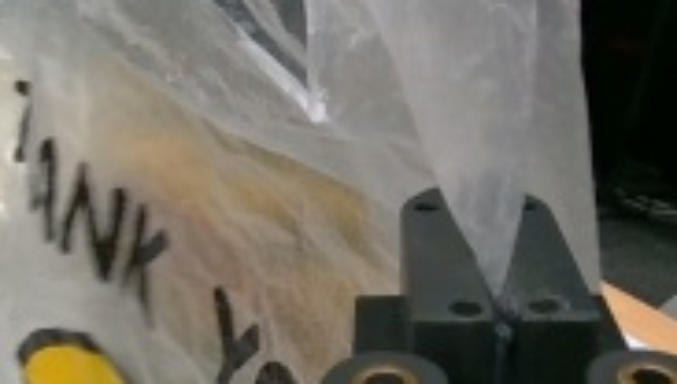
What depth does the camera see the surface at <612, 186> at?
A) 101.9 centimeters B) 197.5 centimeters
B
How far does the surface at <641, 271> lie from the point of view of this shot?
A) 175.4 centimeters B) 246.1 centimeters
A
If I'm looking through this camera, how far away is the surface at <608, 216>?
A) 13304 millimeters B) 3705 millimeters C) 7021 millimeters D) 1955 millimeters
D
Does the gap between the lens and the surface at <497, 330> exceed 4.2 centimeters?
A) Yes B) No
A
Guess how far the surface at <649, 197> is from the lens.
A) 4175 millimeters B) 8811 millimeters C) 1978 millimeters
C
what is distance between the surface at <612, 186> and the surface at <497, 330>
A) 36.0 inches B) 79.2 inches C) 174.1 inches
B
